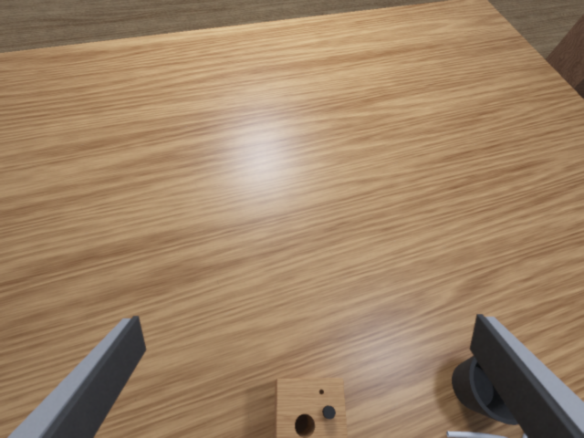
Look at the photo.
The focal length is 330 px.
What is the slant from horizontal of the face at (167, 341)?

0°

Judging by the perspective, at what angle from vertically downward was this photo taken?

28°

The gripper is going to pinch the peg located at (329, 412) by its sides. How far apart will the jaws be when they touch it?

1.2 centimeters

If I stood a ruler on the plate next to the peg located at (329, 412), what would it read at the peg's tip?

0.9 centimeters

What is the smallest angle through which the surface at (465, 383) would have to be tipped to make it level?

82°

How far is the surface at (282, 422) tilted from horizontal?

0°

